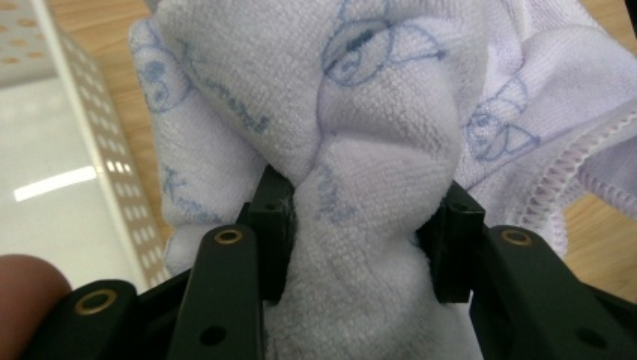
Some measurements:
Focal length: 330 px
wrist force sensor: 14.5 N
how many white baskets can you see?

There is one white basket.

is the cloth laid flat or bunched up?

bunched up

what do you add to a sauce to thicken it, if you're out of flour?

a cornstarch slurry

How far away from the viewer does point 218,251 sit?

roughly 68 millimetres

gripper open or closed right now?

closed on the cloth

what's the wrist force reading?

14.5 N

